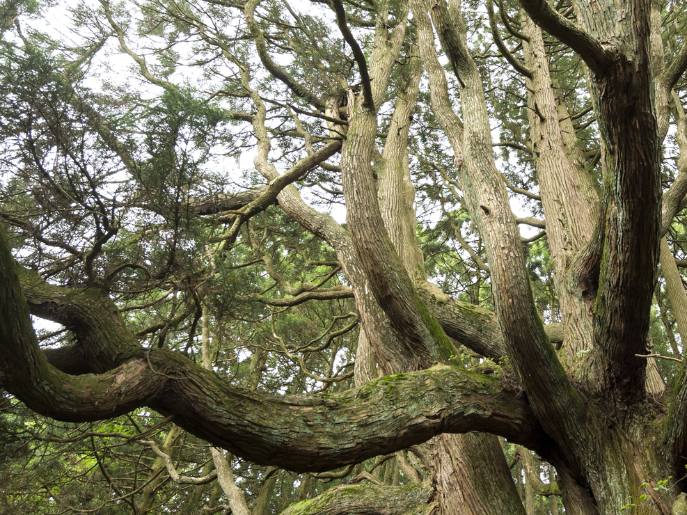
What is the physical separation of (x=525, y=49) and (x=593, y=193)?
1.85 meters

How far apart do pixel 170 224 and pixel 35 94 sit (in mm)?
893

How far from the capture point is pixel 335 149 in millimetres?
5766

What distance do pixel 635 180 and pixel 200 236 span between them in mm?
2604

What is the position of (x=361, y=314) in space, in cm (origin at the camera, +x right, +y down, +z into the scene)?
(17, 44, 456)

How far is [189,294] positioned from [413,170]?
4.88 meters

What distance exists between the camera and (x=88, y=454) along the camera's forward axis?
760 cm

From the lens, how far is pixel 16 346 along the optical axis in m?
2.97

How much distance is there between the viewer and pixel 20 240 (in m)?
3.85

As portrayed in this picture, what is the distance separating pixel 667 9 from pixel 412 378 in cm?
665

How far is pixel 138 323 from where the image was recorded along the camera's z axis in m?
6.38

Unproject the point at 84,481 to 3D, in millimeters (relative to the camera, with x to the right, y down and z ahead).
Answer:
(-3403, 3102, 9173)

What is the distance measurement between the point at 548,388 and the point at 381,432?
3.37ft

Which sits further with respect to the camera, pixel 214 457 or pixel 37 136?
pixel 214 457

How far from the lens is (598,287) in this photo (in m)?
3.43

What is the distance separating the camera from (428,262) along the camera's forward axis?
9.75 m

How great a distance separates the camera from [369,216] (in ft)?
13.7

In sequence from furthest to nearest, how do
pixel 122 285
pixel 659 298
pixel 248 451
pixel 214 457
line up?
pixel 659 298
pixel 214 457
pixel 122 285
pixel 248 451

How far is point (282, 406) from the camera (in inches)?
134

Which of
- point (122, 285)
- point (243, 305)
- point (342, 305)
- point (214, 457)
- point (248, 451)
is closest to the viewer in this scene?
point (248, 451)

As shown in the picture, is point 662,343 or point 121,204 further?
point 662,343

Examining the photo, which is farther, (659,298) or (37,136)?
(659,298)

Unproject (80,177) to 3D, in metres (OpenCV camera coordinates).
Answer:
(-1.31, -0.41, 3.52)
